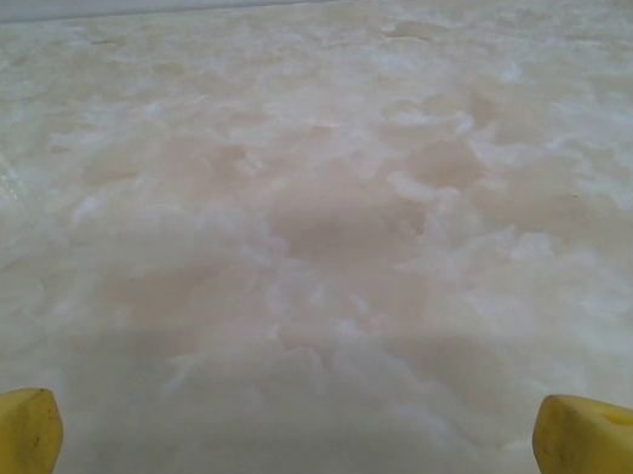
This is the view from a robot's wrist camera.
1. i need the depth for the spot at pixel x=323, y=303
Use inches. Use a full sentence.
Seen from the camera, the spot at pixel x=323, y=303 lies at a depth of 7.5 inches.
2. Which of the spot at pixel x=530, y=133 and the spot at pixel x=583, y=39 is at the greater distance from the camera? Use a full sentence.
Out of the spot at pixel x=530, y=133 and the spot at pixel x=583, y=39, the one further from the camera is the spot at pixel x=583, y=39.
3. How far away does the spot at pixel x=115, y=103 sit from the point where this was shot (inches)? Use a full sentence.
The spot at pixel x=115, y=103 lies at roughly 11.4 inches from the camera.
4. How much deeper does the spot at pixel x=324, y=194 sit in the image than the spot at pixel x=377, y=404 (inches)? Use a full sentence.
Subtracting the depth of the spot at pixel x=377, y=404 from that of the spot at pixel x=324, y=194 gives 2.7 inches.
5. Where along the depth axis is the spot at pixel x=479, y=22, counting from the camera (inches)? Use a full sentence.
The distance between the lens and the spot at pixel x=479, y=22 is 13.8 inches.
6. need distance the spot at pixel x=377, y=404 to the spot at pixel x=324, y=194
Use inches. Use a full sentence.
From the spot at pixel x=377, y=404 to the spot at pixel x=324, y=194 it is 4.1 inches.
